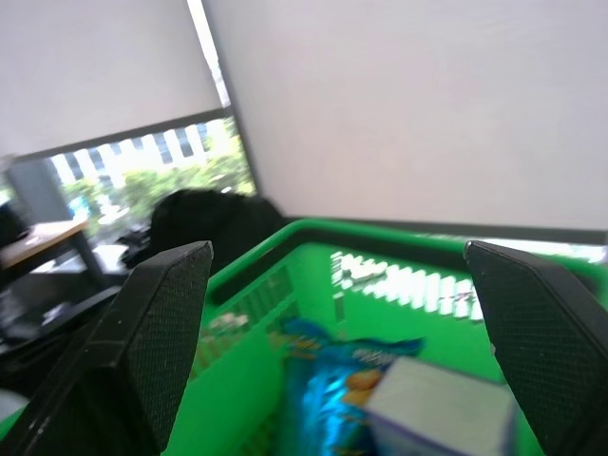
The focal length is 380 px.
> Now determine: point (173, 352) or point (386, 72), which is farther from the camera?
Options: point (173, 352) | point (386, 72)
point (386, 72)
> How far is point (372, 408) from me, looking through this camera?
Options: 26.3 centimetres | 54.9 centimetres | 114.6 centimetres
26.3 centimetres
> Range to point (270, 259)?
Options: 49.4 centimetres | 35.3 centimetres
35.3 centimetres
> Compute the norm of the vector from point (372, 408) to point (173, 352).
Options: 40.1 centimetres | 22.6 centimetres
22.6 centimetres
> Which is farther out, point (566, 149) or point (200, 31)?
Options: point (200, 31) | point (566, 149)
point (200, 31)
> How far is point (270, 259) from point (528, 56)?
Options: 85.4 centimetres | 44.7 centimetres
44.7 centimetres
